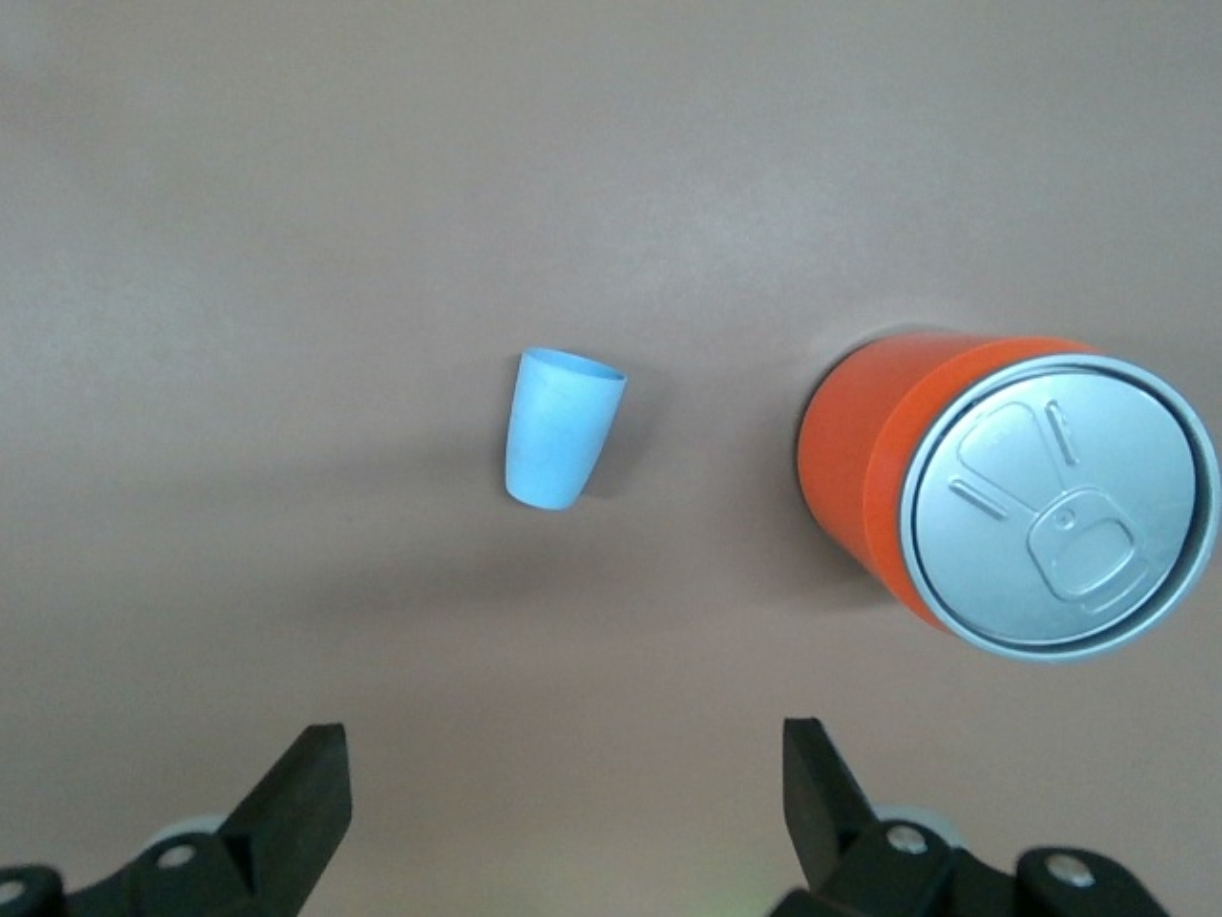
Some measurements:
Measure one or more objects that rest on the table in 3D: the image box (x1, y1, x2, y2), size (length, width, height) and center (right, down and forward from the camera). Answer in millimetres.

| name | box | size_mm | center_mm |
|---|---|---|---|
| light blue plastic cup | [506, 348, 626, 510] | [111, 72, 68] | [-39, -20, 546] |

